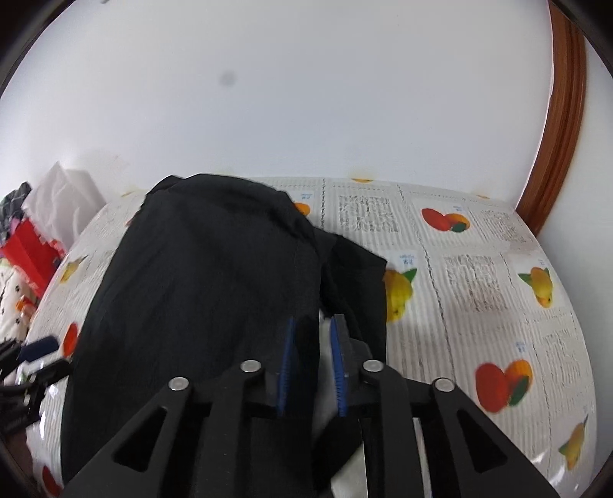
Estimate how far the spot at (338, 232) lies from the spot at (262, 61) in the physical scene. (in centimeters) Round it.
31

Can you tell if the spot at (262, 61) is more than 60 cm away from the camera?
No.

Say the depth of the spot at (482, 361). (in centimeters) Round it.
19

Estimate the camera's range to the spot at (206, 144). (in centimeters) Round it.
38

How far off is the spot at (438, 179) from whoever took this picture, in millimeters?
404

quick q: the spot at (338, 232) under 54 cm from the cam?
Yes.

